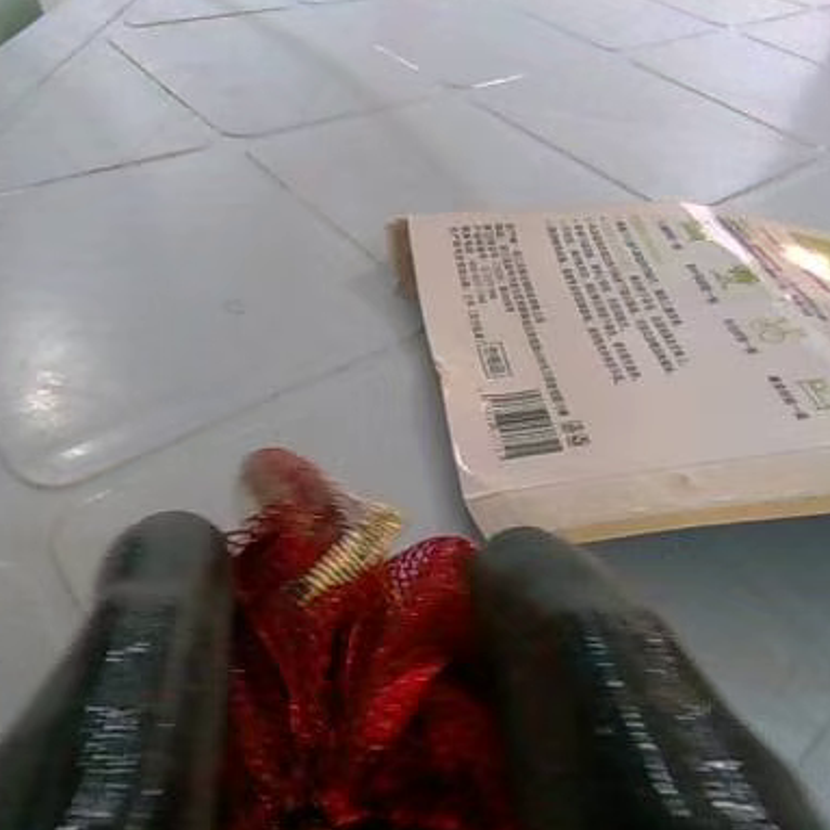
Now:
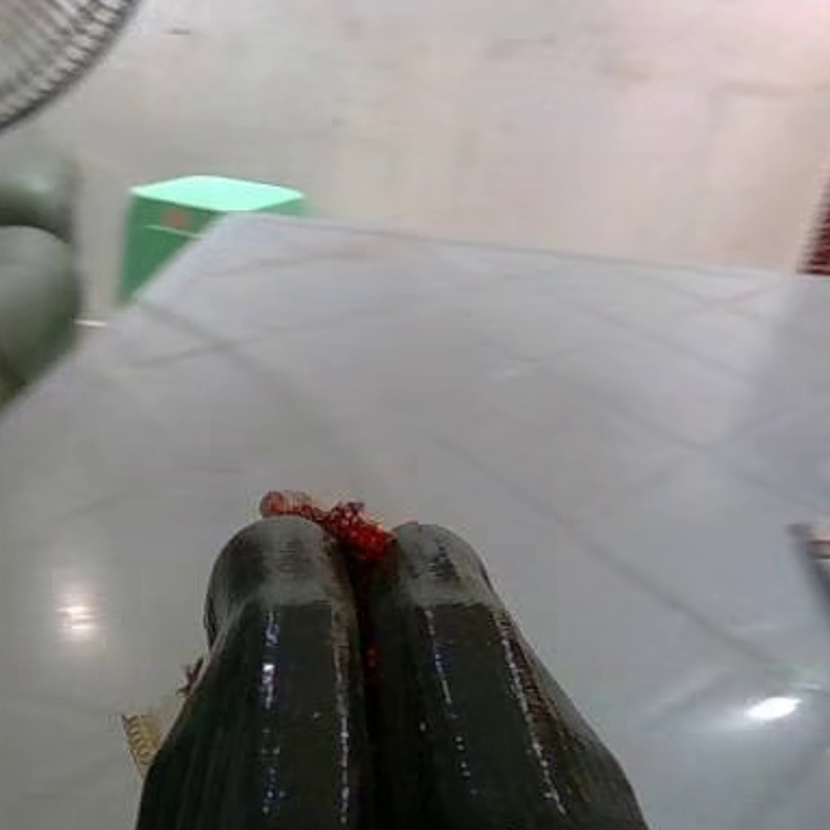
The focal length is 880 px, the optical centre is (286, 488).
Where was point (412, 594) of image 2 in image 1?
on the gripper
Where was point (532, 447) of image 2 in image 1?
[616, 141]
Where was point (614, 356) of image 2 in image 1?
[697, 58]
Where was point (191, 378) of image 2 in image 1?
[196, 48]
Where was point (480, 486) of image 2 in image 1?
[561, 175]
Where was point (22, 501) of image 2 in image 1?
out of view
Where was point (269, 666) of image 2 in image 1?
on the gripper
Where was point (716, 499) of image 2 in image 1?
out of view
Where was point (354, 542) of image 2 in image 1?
on the gripper
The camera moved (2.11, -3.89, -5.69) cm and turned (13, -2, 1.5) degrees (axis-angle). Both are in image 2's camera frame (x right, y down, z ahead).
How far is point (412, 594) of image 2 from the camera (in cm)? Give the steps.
Match in image 1: it moves with the camera, so can't triangulate
Depth by eye ≈ 7.8 cm
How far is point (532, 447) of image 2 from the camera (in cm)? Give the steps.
Match in image 1: (616, 141)
Lens distortion: small
With the camera's turn undone = (616, 141) rotated by (-13, 2, -1.5) degrees = (624, 345)
Disparity in y = 345 - 447 = -102 px
Pixels from centre = 345 - 488 = -143 px
Depth = (focal length * move down - pixels from centre * move ahead) / disparity = (880 * (-3.89) - (-143) * (-5.69)) / (-102) = (-3423.2 - 813.67) / (-102) = -4236.87 / (-102) = 41.5 cm
